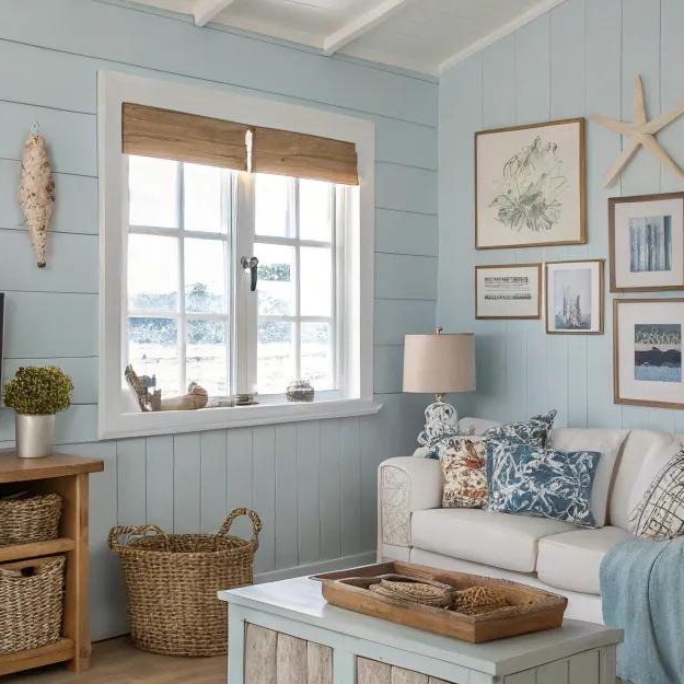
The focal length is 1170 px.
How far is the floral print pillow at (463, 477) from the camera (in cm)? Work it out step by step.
Opposite edges: (462, 436), (465, 509)
Physical size ~ 31.2 cm
Size in the image = sqrt((465 - 462)**2 + (509 - 436)**2) = 73 px
Distance = focal length * physical size / size in the image = 1170 * 31.2 / 73 = 500.1 cm
